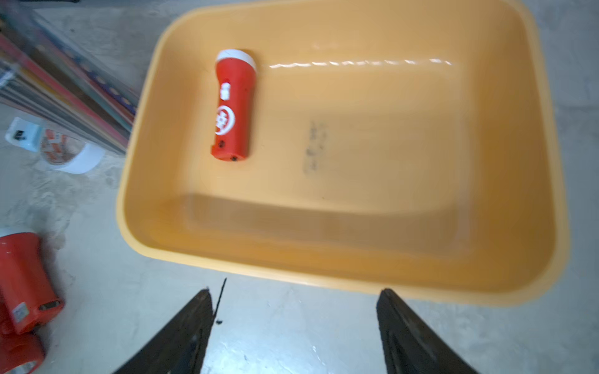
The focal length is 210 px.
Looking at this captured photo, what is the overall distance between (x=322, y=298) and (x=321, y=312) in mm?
12

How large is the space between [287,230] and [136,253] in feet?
0.646

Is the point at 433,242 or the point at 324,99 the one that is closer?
the point at 433,242

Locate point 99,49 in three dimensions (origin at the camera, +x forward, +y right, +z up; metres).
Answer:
(0.356, -0.333, 0.216)

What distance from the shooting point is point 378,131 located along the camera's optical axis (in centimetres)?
24.4

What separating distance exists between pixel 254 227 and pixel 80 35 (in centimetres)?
46.2

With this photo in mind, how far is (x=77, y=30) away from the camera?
376mm

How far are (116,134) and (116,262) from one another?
150mm

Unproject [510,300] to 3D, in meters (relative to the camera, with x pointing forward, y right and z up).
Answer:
(0.135, 0.138, -0.069)

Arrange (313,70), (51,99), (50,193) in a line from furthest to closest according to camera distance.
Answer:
(50,193)
(313,70)
(51,99)

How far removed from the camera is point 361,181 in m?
0.235

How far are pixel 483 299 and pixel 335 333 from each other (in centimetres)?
13.1

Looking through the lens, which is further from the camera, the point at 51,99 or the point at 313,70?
the point at 313,70

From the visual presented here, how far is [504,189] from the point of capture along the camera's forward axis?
176 millimetres

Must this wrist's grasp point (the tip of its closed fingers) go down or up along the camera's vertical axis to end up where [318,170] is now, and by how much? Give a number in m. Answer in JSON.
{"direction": "up", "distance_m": 0.067}

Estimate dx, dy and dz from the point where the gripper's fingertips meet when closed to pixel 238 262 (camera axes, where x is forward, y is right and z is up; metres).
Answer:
(0.075, -0.047, -0.007)

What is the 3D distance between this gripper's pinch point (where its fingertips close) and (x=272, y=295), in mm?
150

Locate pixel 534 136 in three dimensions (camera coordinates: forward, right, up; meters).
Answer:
(0.156, 0.178, 0.034)

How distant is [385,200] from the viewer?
22.7cm

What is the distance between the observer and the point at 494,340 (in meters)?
0.190

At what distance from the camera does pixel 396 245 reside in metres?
0.217

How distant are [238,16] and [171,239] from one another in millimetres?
234

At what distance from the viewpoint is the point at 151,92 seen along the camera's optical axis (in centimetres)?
22.1

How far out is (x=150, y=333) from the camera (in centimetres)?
24.1

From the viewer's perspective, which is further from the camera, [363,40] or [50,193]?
[50,193]

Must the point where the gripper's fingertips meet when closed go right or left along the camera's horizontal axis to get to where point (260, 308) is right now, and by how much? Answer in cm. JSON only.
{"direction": "left", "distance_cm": 3.9}

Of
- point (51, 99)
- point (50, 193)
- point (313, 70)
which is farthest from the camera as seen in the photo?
point (50, 193)
